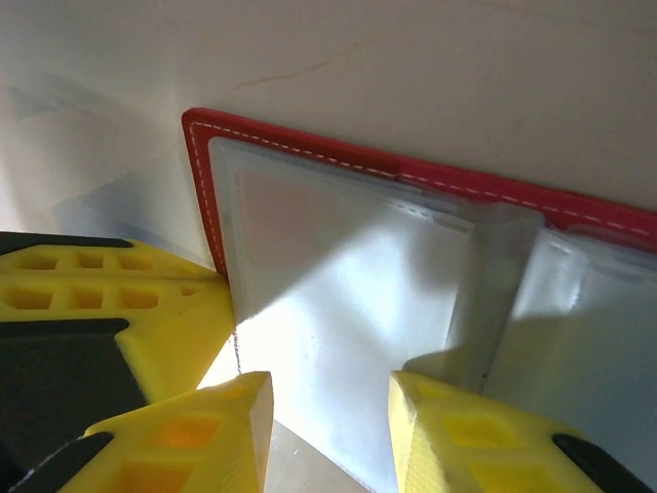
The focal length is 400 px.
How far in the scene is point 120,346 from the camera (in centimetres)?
9.3

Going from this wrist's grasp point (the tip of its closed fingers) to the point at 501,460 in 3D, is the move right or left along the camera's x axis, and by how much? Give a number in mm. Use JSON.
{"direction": "right", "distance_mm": 24}

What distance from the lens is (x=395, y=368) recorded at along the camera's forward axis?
0.296ft

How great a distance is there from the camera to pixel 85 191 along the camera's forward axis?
16.4 cm

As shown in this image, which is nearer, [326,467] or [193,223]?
[193,223]

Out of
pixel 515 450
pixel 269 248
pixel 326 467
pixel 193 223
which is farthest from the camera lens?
pixel 326 467

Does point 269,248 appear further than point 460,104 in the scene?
Yes

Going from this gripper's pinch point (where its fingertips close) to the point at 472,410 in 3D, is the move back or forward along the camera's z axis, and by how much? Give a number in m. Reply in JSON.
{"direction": "back", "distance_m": 0.023}

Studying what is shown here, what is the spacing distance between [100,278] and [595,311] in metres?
0.114

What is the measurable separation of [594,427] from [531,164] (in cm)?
4.8

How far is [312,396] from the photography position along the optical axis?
11.8 centimetres

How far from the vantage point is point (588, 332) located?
64 mm

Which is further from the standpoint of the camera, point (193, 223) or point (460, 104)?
point (193, 223)

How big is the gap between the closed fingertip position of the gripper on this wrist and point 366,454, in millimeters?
35

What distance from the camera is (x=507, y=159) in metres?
0.063

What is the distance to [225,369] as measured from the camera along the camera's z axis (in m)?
0.151

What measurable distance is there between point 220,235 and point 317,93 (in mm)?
51

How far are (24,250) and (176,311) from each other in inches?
1.98

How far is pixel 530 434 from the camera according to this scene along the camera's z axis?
0.063 metres

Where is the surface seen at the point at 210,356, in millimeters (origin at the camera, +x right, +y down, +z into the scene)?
(-34, 33, 120)

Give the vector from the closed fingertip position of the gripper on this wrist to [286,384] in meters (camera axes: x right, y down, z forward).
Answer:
(-0.014, 0.009, 0.031)

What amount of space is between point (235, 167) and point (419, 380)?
0.201 feet

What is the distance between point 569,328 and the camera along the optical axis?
6.6cm

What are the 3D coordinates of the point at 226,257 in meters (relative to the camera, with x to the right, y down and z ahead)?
(-0.028, 0.003, 0.112)

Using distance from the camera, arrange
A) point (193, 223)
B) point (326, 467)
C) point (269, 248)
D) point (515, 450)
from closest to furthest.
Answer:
point (515, 450), point (269, 248), point (193, 223), point (326, 467)

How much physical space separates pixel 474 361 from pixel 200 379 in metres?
0.078

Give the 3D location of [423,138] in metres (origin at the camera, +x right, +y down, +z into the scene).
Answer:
(0.017, -0.019, 0.070)
